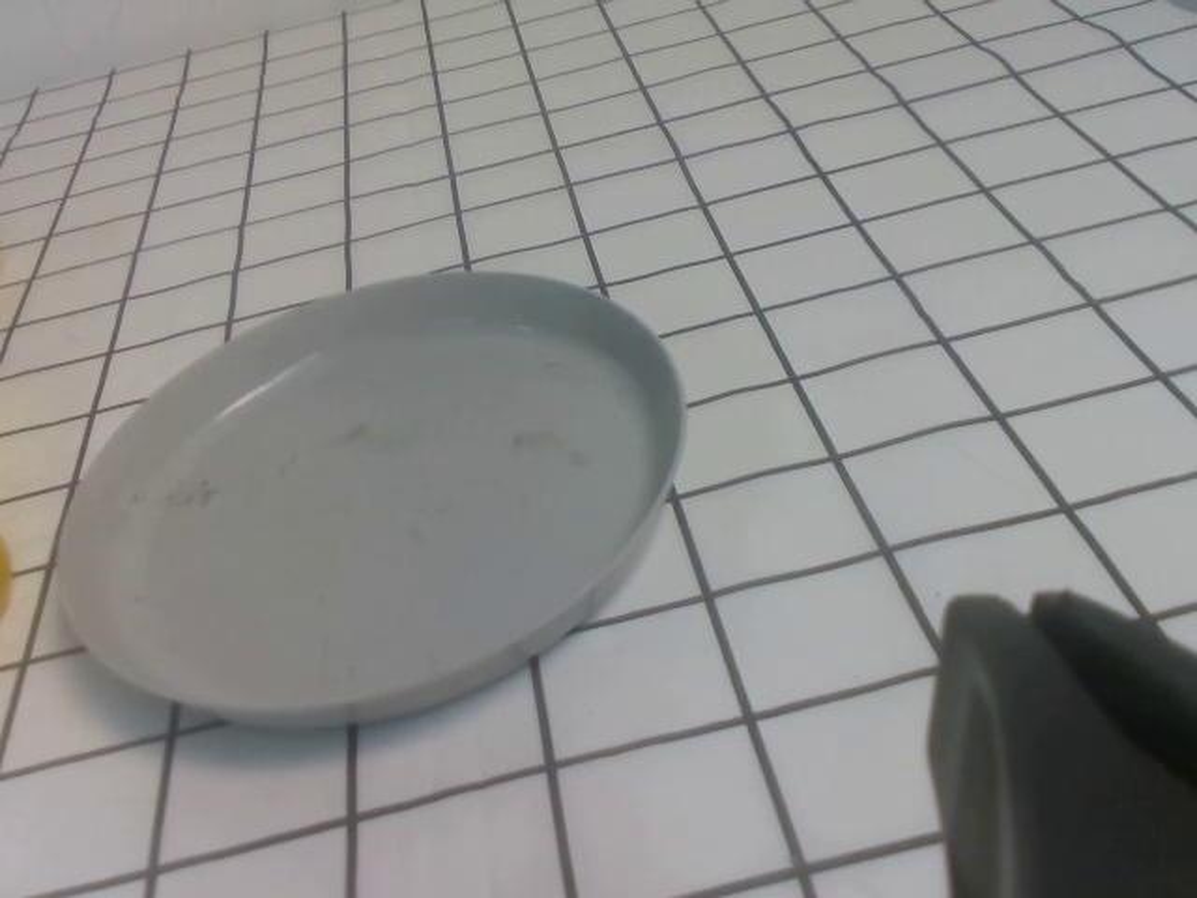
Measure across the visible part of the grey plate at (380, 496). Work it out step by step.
True size ≈ 18.7 cm
Edges: (77, 631), (674, 375)
Apparent size = sqrt((674 - 77)^2 + (631 - 375)^2) = 650 px
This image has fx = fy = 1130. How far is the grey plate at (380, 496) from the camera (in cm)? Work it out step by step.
Distance from the camera = focal length * true size / apparent size = 1130 * 18.7 / 650 = 32.5 cm
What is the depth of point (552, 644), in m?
0.30
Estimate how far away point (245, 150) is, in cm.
57.2
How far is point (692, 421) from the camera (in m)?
0.36
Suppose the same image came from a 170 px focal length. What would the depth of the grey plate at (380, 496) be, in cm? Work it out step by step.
Distance from the camera = focal length * true size / apparent size = 170 * 18.7 / 650 = 4.9 cm
